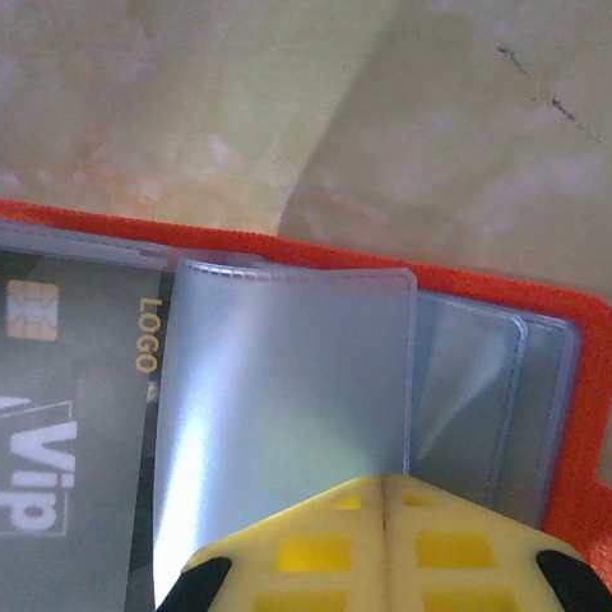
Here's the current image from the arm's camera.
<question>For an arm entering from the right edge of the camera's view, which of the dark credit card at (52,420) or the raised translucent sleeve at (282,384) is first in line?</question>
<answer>the raised translucent sleeve</answer>
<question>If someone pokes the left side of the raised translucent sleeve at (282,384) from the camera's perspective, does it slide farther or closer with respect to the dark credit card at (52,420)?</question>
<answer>farther</answer>
